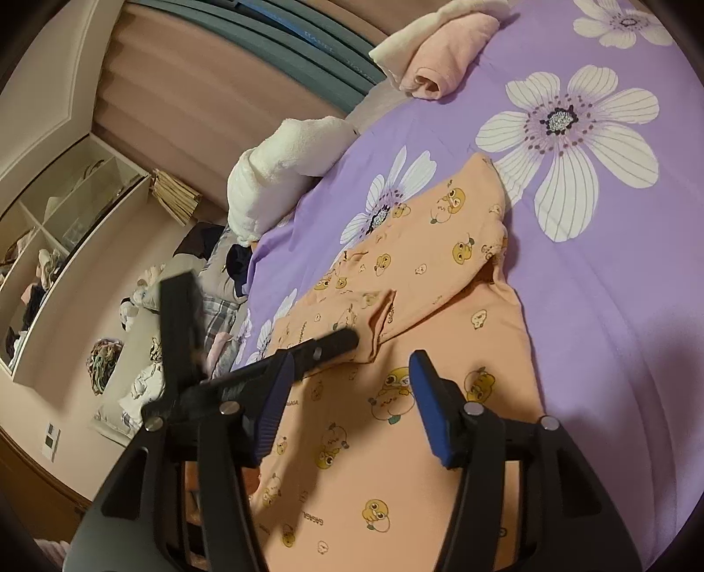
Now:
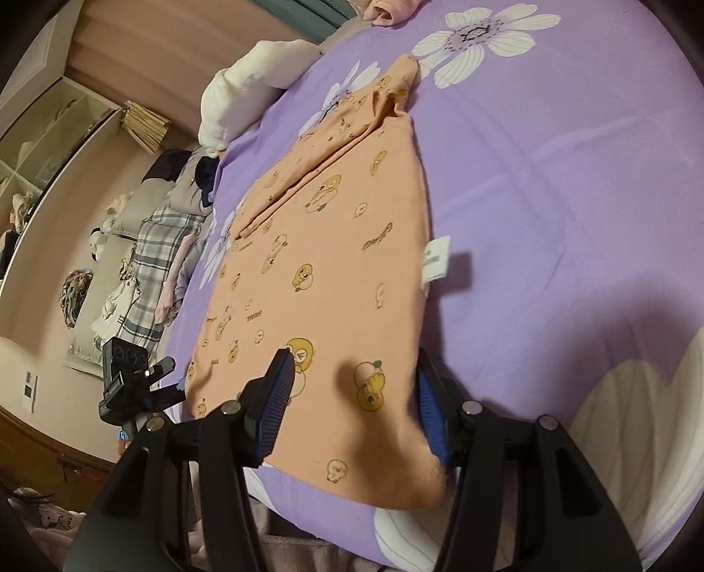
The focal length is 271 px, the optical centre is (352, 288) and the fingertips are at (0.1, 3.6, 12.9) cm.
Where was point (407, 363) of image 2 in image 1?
out of view
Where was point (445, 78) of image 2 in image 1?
[554, 220]
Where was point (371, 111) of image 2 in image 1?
[454, 262]
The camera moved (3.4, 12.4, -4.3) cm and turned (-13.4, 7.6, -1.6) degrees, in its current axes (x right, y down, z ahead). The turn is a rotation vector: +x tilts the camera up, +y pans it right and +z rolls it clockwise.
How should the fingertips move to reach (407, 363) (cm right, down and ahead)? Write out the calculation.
Match in image 1: out of view, so can't triangulate
Depth ≈ 11.0 cm
Right of the camera ≈ 2.3 cm
Down from the camera ≈ 3.2 cm
Offset = (right, down, depth) − fingertips = (2.3, 3.2, 11.0) − (0.1, 3.6, 12.9) = (2.2, -0.4, -1.9) cm
Is that point where the fingertips would close? maybe
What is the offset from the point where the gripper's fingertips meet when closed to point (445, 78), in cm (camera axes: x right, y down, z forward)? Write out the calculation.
Match in image 1: (554, 220)
Lens distortion: too large to triangulate
Depth ≈ 19.2 cm
Right of the camera ≈ 9.0 cm
Down from the camera ≈ -20.3 cm
Offset = (right, down, depth) − fingertips = (9.0, -20.3, 19.2) − (0.1, 3.6, 12.9) = (8.9, -23.9, 6.3) cm
Is that point where the fingertips would close? no
